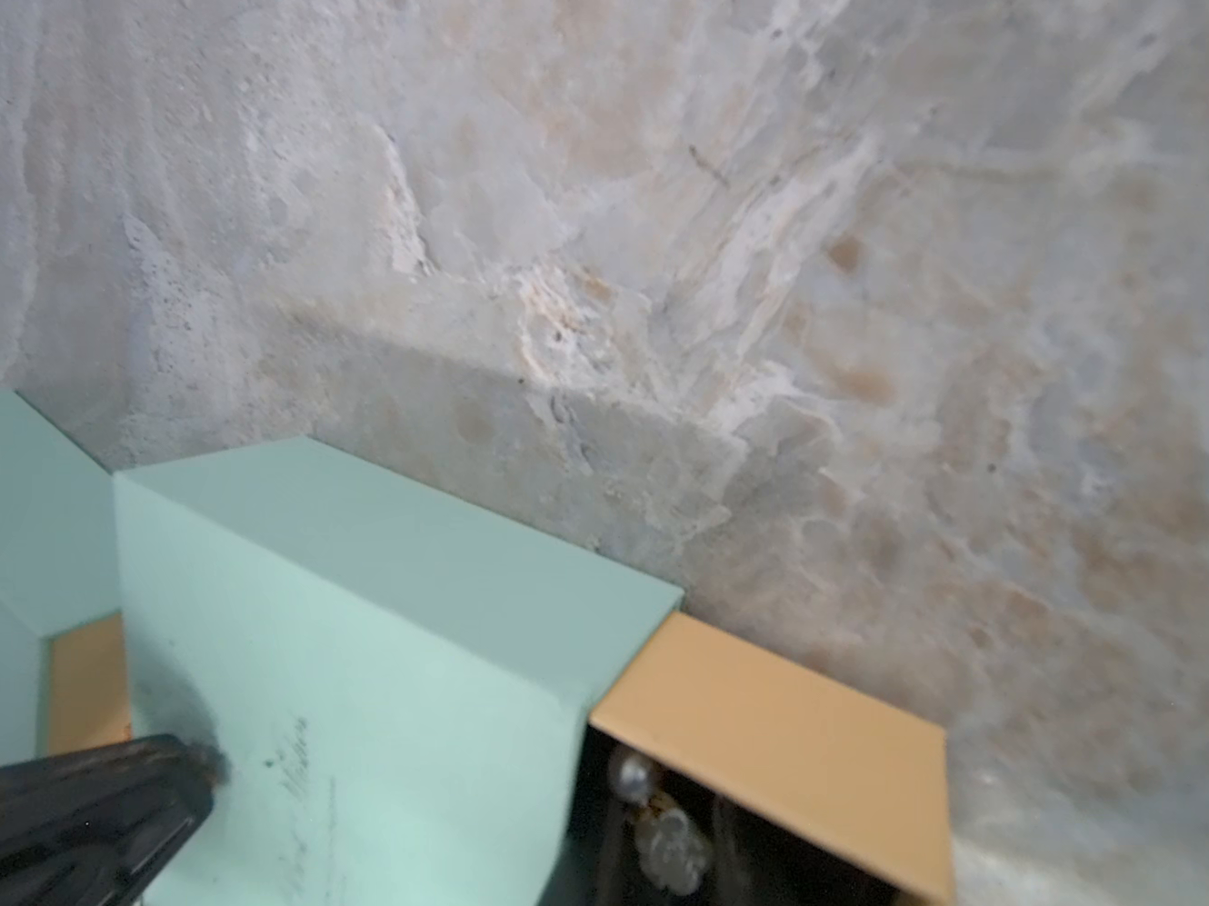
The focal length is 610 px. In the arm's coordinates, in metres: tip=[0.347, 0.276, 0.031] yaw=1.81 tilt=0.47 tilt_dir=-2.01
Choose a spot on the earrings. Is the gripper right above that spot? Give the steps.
Earrings: pixel (670, 842)
Going straight down, the gripper lands at: (677, 816)
Gap right in the image ~ 0.001 m
Gap up in the image ~ 0.001 m
Image right, in the arm's axes = (cos(yaw), sin(yaw)) = (cos(1.81), sin(1.81)) = (-0.237, 0.972)
Image up, in the arm's axes = (-sin(yaw), cos(yaw)) = (-0.972, -0.237)
Move = gap right * image right + gap up * image up = 0.001 * (-0.237, 0.972) + 0.001 * (-0.972, -0.237) = (-0.001, 0.001) m
Goal = tip + move = (0.347, 0.276) + (-0.001, 0.001) = (0.346, 0.277) m
Distance to move = sqrt((-0.001)**2 + 0.001**2) = 0.001 m
Lined up (within 0.02 m)? 0.001 < 0.02, so yes
